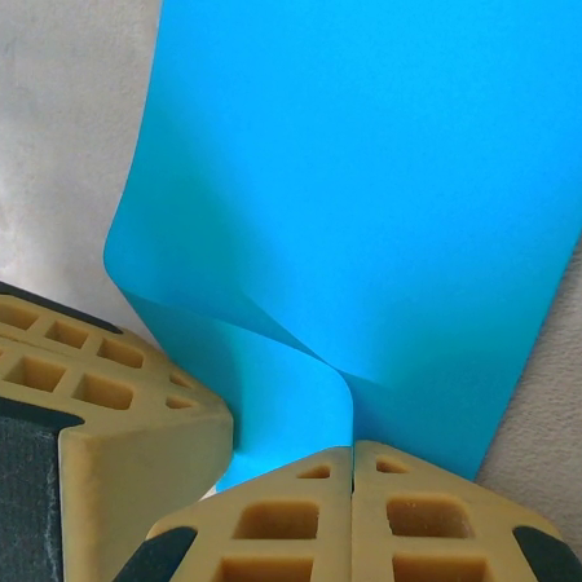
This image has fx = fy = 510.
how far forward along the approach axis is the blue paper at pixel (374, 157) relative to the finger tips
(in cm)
1.4 cm
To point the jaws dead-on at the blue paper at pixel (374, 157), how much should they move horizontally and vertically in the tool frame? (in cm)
right 0.3 cm, up 5.4 cm
